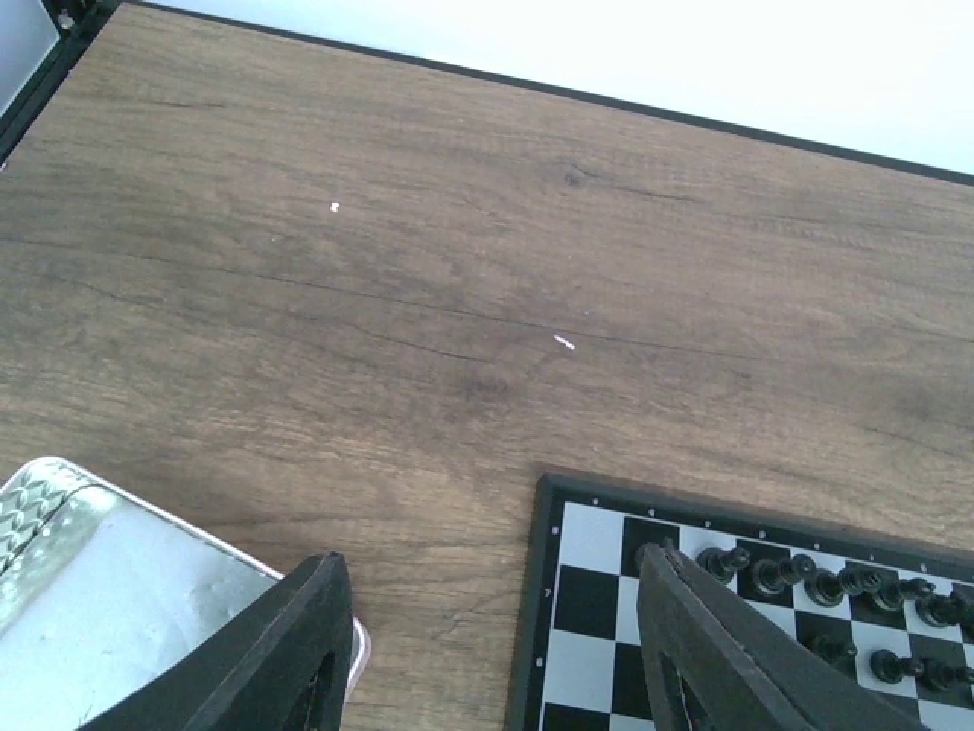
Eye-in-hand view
planar gripper move to the black pawn at (888,666) = right 7.8 inches, down 7.4 inches
the board at (580,678) vertical offset from gripper line, gripper frame = down 7.1 inches
forward reach from fingertips to the black pawn at (888,666) = 5.3 inches
forward gap from the jaw tips along the approach axis to the board at (580,678) = 4.8 inches
the board at (580,678) lateral displacement relative to the gripper = right 1.6 inches
